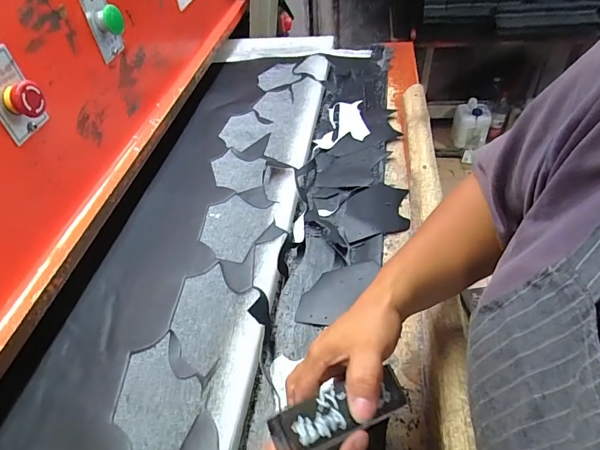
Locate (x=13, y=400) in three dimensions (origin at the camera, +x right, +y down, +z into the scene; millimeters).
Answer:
(-318, 195, 439)

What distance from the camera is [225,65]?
3.239ft

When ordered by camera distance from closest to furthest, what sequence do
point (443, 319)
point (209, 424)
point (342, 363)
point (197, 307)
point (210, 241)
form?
point (342, 363), point (209, 424), point (443, 319), point (197, 307), point (210, 241)

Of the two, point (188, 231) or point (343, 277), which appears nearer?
point (343, 277)

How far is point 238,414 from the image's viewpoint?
0.412 metres

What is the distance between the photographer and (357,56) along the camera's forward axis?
996mm

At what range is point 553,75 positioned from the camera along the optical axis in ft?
6.688

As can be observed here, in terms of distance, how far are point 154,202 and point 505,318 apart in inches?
22.24

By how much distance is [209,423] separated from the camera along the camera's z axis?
40.7 centimetres

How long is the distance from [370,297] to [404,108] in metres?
0.557

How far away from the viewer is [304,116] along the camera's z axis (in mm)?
817

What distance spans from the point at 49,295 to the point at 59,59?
0.951 ft

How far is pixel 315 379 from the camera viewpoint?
33.5cm

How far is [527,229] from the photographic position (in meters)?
0.280

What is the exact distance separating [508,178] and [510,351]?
0.552ft

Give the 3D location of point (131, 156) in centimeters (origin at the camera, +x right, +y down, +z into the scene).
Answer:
(-27.0, -11.0, 63.7)

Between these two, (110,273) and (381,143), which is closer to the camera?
(110,273)

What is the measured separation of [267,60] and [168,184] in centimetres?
48.7

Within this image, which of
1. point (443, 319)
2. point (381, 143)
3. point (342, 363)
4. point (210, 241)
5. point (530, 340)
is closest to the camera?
point (530, 340)

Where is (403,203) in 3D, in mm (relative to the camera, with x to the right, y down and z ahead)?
(165, -35, 638)

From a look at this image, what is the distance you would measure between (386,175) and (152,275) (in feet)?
1.344

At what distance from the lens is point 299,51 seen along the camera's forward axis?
1025 mm
